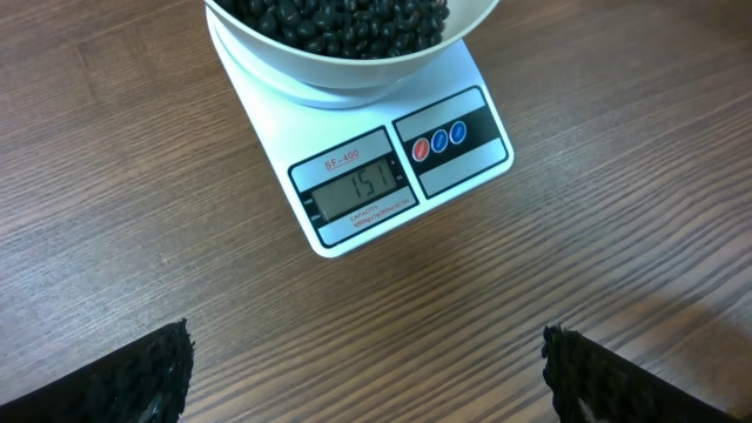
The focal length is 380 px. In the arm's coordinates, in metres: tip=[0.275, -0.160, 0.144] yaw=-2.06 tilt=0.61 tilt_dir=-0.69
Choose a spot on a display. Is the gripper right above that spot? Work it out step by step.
Display: at (369, 181)
Where the gripper would land: (341, 296)
Error right in the picture ≈ 0.015 m
Error up in the picture ≈ 0.074 m
Picture right, in the arm's axes = (cos(yaw), sin(yaw)) = (cos(-2.06), sin(-2.06)) = (-0.470, -0.883)
Picture up, in the arm's axes = (-sin(yaw), cos(yaw)) = (0.883, -0.470)
Move = error right × picture right + error up × picture up = 0.015 × (-0.470, -0.883) + 0.074 × (0.883, -0.470) = (0.058, -0.048) m
Goal = tip + move = (0.275, -0.160) + (0.058, -0.048) = (0.333, -0.208) m
Distance to move = √(0.058² + (-0.048)²) = 0.075 m
Lined up (within 0.02 m)? 0.075 ≥ 0.02, so no
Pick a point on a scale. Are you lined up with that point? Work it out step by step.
Scale: at (380, 150)
Where the gripper would land: (341, 296)
Error right in the picture ≈ 0.021 m
Error up in the picture ≈ 0.093 m
Picture right, in the arm's axes = (cos(yaw), sin(yaw)) = (cos(-2.06), sin(-2.06)) = (-0.470, -0.883)
Picture up, in the arm's axes = (-sin(yaw), cos(yaw)) = (0.883, -0.470)
Move = error right × picture right + error up × picture up = 0.021 × (-0.470, -0.883) + 0.093 × (0.883, -0.470) = (0.072, -0.062) m
Goal = tip + move = (0.275, -0.160) + (0.072, -0.062) = (0.347, -0.222) m
Distance to move = √(0.072² + (-0.062)²) = 0.095 m
Lined up (within 0.02 m)? 0.095 ≥ 0.02, so no
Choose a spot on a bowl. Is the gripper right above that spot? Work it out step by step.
Bowl: at (330, 72)
Where the gripper would land: (341, 296)
Error right in the picture ≈ -0.013 m
Error up in the picture ≈ 0.105 m
Picture right, in the arm's axes = (cos(yaw), sin(yaw)) = (cos(-2.06), sin(-2.06)) = (-0.470, -0.883)
Picture up, in the arm's axes = (-sin(yaw), cos(yaw)) = (0.883, -0.470)
Move = error right × picture right + error up × picture up = -0.013 × (-0.470, -0.883) + 0.105 × (0.883, -0.470) = (0.099, -0.038) m
Goal = tip + move = (0.275, -0.160) + (0.099, -0.038) = (0.374, -0.198) m
Distance to move = √(0.099² + (-0.038)²) = 0.106 m
Lined up (within 0.02 m)? 0.106 ≥ 0.02, so no
